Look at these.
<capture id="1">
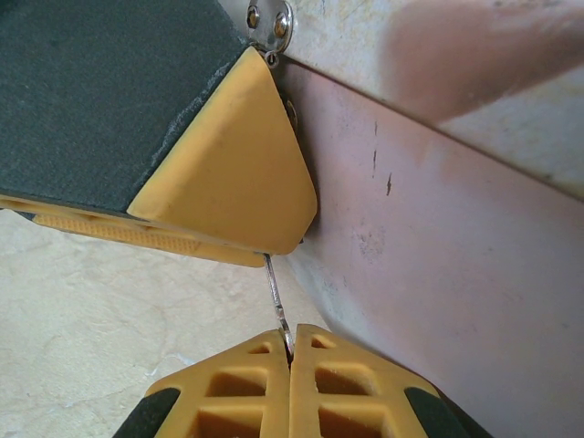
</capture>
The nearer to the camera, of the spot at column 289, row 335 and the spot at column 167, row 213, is the spot at column 167, row 213.
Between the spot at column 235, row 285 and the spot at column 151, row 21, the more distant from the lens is the spot at column 235, row 285.
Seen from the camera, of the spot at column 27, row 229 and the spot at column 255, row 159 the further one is the spot at column 27, row 229.
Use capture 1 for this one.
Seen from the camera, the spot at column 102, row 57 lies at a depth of 6 centimetres.
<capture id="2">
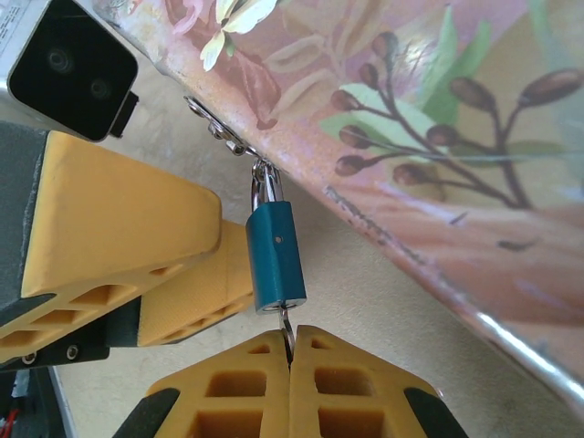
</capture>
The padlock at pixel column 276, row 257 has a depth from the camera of 8 centimetres.
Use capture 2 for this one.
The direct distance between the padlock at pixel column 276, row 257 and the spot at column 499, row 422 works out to 8 centimetres.
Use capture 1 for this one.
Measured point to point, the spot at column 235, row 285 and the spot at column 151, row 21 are 16 centimetres apart.
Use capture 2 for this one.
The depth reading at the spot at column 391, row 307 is 13 centimetres.
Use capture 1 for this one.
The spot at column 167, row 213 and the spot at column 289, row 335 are 4 centimetres apart.
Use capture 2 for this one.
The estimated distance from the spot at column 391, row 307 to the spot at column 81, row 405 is 26 centimetres.
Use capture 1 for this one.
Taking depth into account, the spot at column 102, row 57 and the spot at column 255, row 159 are 3 centimetres apart.
